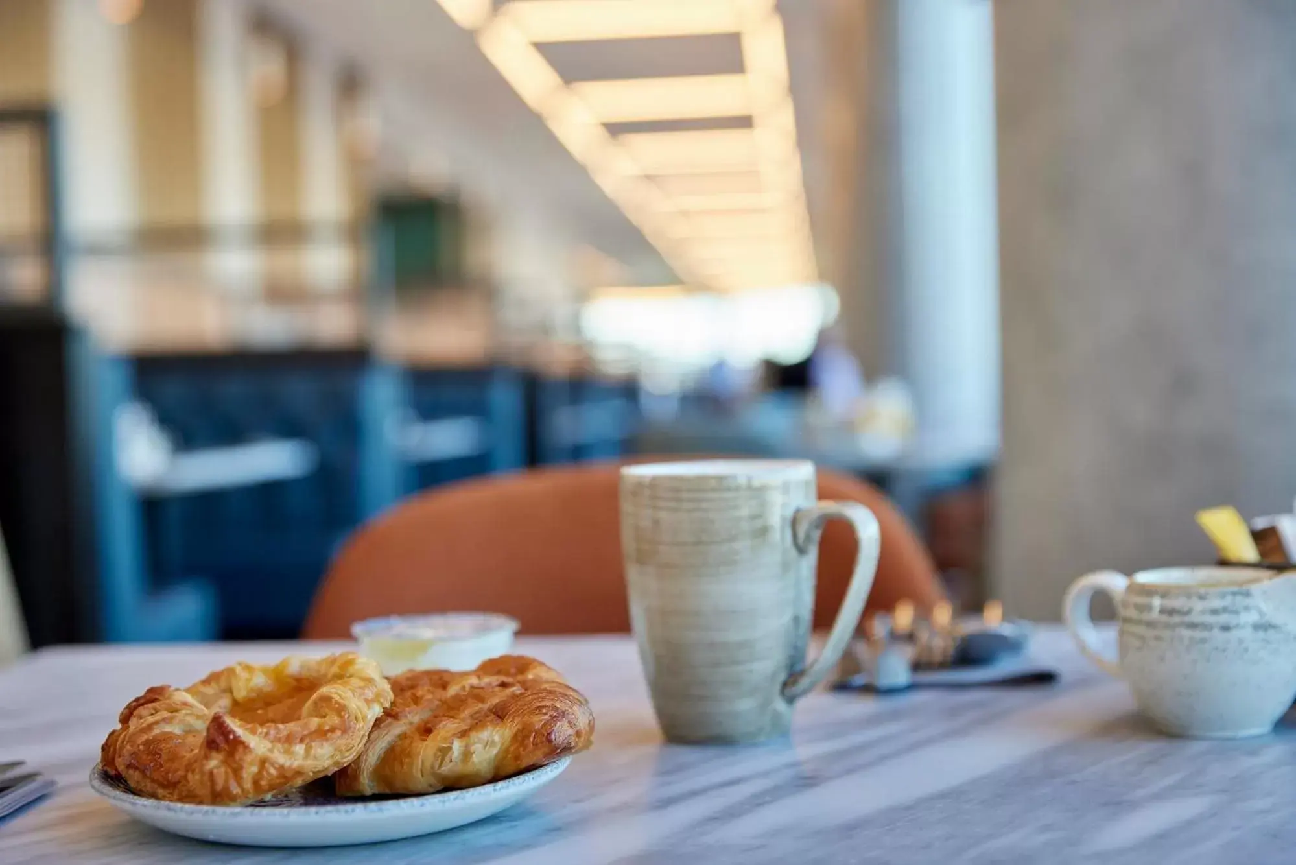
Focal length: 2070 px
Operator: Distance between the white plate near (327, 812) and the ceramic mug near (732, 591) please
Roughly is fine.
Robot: roughly 0.23 metres
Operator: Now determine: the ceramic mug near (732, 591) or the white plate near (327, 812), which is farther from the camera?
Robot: The more distant is the ceramic mug.
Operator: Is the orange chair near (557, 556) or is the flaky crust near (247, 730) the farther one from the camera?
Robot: The orange chair is further.
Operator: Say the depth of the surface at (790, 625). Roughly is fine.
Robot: Around 0.95 metres.
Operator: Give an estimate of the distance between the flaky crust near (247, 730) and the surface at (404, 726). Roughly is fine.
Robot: Roughly 0.07 metres in a straight line.
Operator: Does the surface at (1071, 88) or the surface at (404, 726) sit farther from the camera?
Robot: The surface at (1071, 88) is farther.
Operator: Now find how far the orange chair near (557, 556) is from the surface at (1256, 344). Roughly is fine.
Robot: About 0.56 metres, straight-line.
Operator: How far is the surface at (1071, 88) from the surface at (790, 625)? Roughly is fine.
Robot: ~0.92 metres
